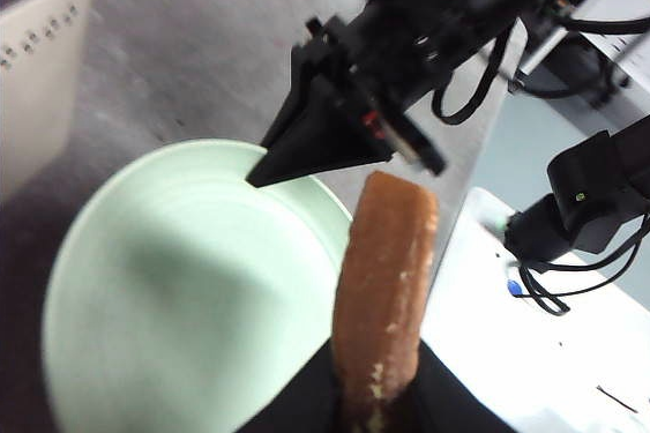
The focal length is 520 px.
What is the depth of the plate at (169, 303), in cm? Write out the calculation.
Physical size ≈ 17.6 cm
Opposite edges: (52, 409), (319, 179)
Size in pixels = sqrt((319 - 52)^2 + (409 - 179)^2) = 352 px
Distance = focal length * physical size / size in pixels = 520 * 17.6 / 352 = 26.0 cm
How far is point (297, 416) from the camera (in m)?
0.081
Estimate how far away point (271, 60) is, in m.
0.524
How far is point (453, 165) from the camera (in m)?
0.593
